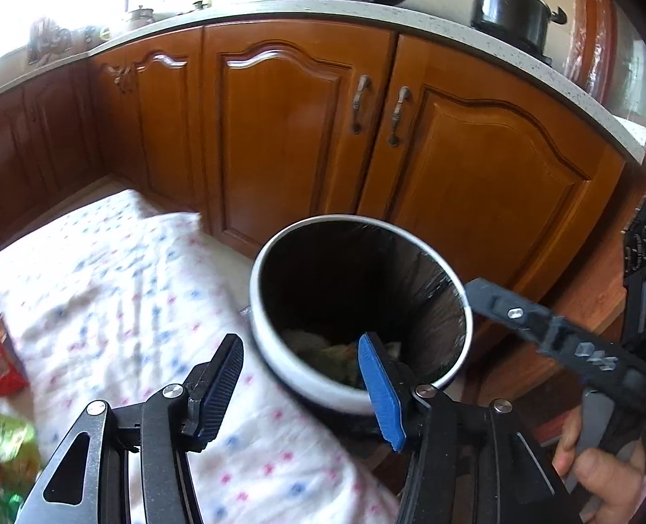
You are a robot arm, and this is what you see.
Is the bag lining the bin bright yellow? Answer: No, it's black.
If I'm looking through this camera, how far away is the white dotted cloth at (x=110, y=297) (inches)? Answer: 7.6
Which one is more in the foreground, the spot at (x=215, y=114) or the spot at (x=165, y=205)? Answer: spot at (x=215, y=114)
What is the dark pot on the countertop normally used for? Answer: It is normally used for cooking food.
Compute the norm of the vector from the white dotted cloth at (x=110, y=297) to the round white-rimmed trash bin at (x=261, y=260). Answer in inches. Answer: 5.7
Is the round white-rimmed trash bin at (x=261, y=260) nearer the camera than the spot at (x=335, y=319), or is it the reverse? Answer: round white-rimmed trash bin at (x=261, y=260)
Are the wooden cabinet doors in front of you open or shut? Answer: The wooden cabinet doors are shut.
